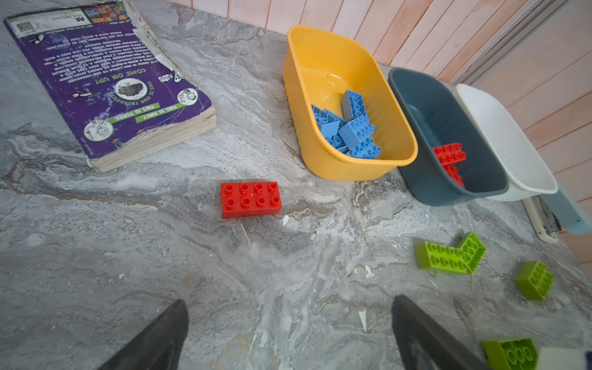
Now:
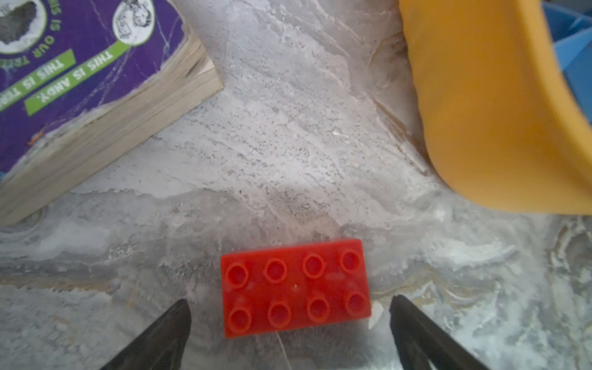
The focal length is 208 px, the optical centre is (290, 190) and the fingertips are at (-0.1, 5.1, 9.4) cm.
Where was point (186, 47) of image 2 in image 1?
[210, 108]
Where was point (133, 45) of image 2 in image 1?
[187, 105]
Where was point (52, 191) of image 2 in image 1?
[132, 157]
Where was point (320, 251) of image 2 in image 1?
[261, 183]
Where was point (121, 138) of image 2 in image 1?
[171, 139]
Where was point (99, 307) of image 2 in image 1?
[150, 212]
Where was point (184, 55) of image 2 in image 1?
[209, 111]
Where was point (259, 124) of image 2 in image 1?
[233, 143]
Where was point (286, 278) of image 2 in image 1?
[248, 190]
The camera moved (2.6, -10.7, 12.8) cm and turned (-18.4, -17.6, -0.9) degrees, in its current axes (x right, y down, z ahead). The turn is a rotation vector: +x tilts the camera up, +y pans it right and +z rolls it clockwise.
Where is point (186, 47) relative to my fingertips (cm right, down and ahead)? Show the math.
In image 1: (210, 108)
Lens distortion: small
Corrected for the turn = (210, 108) rotated by (18.4, 17.6, 0.9) degrees = (271, 25)
Disparity in x = 271 − 186 = 85 px
Pixels from centre = 271 − 290 = -19 px
Depth = (focal length × move right − pixels from centre × move ahead) ÷ disparity = (208 × 2.6 − (-19) × 12.8) ÷ 85 = (540.8 − (-243.2)) ÷ 85 = 784 ÷ 85 = 9.2 cm
Right of the camera ≈ -4.6 cm
Down from the camera ≈ -6.0 cm
Offset = (right, down, depth) − fingertips = (-4.6, -6.0, 9.2) − (-0.1, 5.1, 9.4) = (-4.5, -11.1, -0.2) cm
Is that point where the fingertips would close? no
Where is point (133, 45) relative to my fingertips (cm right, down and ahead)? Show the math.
In image 1: (187, 105)
Lens distortion: small
Corrected for the turn = (187, 105) rotated by (18.4, 17.6, 0.9) degrees = (248, 26)
Disparity in x = 248 − 133 = 115 px
Pixels from centre = 248 − 290 = -42 px
Depth = (focal length × move right − pixels from centre × move ahead) ÷ disparity = (208 × 2.6 − (-42) × 12.8) ÷ 115 = (540.8 − (-537.6)) ÷ 115 = 1078.4 ÷ 115 = 9.4 cm
Right of the camera ≈ -7.1 cm
Down from the camera ≈ -6.1 cm
Offset = (right, down, depth) − fingertips = (-7.1, -6.1, 9.4) − (-0.1, 5.1, 9.4) = (-7.0, -11.2, 0.0) cm
Is that point where the fingertips would close? no
